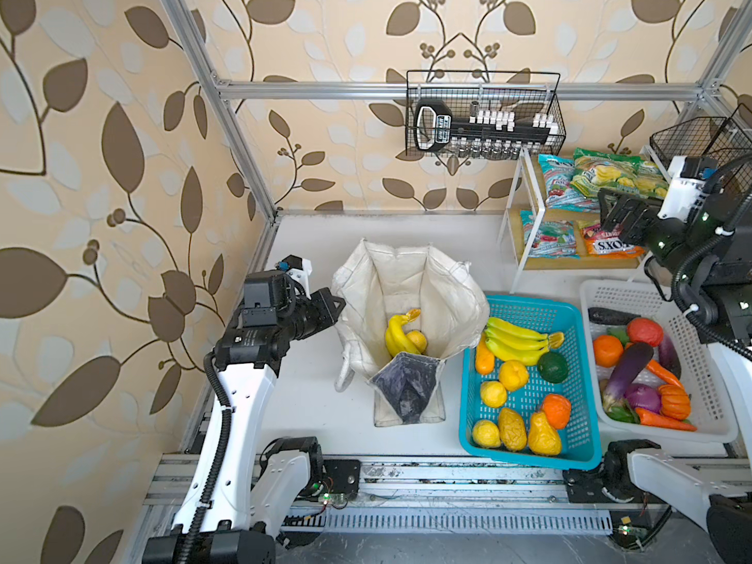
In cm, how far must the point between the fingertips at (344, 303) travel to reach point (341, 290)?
3.0
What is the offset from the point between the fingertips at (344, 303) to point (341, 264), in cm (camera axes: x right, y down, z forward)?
-0.4, -7.9, 0.0
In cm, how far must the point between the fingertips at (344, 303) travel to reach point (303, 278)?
11.0
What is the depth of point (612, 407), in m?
0.78
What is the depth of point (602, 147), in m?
1.08
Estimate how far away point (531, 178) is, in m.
0.80
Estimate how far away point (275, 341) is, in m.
0.53
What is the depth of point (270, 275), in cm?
57.7
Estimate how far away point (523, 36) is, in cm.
85.3
